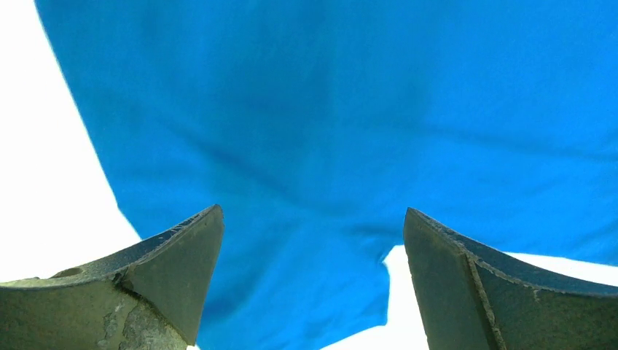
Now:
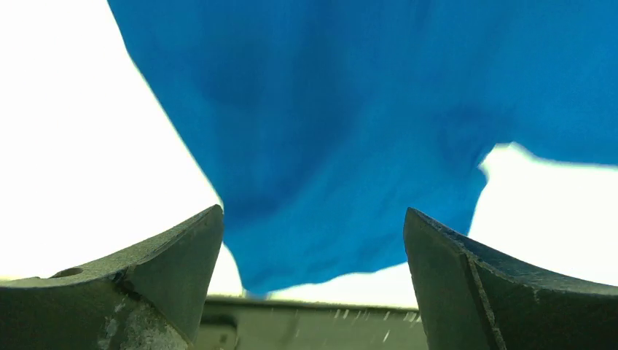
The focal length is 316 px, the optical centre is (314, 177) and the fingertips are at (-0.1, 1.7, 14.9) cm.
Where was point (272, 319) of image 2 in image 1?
out of view
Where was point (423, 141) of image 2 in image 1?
[338, 249]
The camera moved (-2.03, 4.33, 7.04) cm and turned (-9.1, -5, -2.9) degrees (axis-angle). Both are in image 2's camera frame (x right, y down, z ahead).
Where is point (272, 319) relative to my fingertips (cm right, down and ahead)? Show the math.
In image 1: out of view, so can't triangulate
Estimated depth ≈ 26.5 cm
Right of the camera = (x − centre x) × depth ÷ focal length = (272 − 314) × 26.5 ÷ 316 = -3.5 cm
Down from the camera = (y − centre y) × depth ÷ focal length = (319 − 177) × 26.5 ÷ 316 = 11.9 cm
Offset = (right, down, depth) − fingertips = (-3.5, 11.9, 26.5) − (-0.1, 1.7, 14.9) = (-3.4, 10.2, 11.6) cm
Is that point where the fingertips would close? no
